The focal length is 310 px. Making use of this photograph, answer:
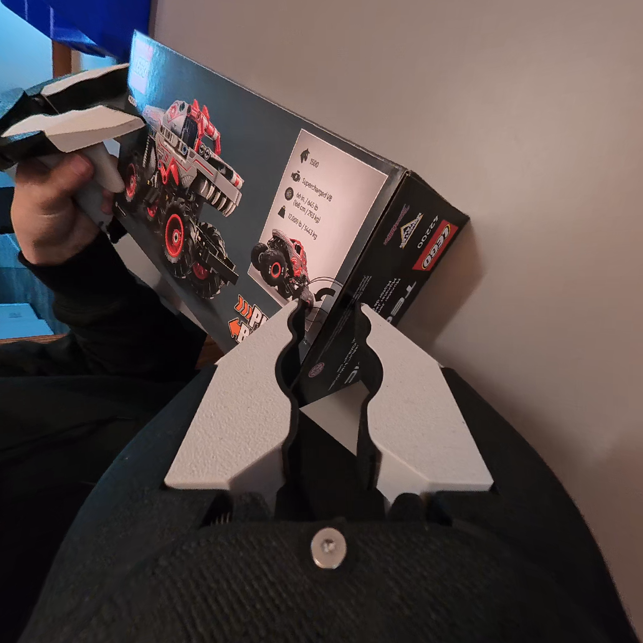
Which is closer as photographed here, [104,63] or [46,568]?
[46,568]

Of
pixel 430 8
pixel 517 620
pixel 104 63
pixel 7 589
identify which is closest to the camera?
pixel 517 620

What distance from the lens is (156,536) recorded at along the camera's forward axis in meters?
0.054

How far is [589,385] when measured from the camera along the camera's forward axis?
152 millimetres

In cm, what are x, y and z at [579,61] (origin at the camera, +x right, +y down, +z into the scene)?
(12.3, -12.3, 14.9)

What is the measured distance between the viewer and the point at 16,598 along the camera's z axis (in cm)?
21.6

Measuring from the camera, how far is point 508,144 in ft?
0.555

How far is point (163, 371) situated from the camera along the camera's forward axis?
17.49 inches

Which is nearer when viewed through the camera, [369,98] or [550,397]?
[550,397]

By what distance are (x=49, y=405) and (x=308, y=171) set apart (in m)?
0.365

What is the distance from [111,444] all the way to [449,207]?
1.196 feet

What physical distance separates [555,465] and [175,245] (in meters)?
0.273

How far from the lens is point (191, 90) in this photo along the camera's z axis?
0.195m

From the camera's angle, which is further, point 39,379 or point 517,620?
point 39,379

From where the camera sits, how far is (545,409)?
0.541 ft

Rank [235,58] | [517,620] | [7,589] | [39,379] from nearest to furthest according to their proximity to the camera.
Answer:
[517,620] < [7,589] < [235,58] < [39,379]

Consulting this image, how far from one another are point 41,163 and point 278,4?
0.231 m

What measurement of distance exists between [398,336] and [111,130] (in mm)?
252

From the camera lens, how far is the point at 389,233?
0.133 m

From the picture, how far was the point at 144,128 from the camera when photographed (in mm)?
238

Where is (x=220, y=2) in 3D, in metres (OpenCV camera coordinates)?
(-0.096, -0.305, 0.313)

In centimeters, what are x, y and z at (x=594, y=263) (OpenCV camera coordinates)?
(13.4, -2.8, 14.9)

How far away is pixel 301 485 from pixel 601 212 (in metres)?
0.319
